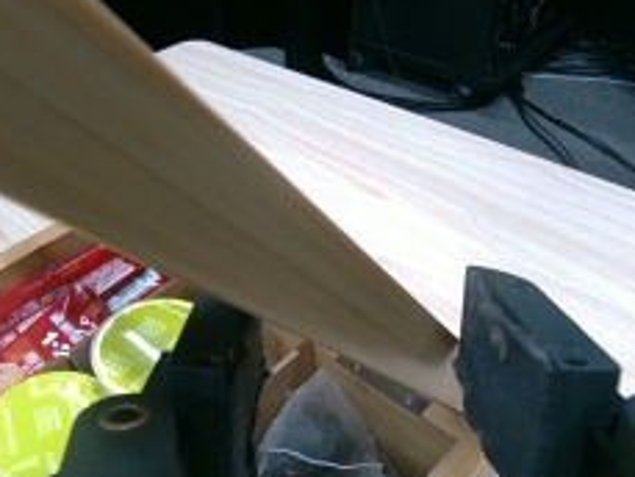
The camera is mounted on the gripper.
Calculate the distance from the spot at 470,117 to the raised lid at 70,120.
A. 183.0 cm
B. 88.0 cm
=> A
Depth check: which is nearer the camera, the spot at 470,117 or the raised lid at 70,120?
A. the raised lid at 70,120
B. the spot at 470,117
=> A
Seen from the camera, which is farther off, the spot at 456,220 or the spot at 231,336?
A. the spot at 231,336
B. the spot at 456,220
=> B
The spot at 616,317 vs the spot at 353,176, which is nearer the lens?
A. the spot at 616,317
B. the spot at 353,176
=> A
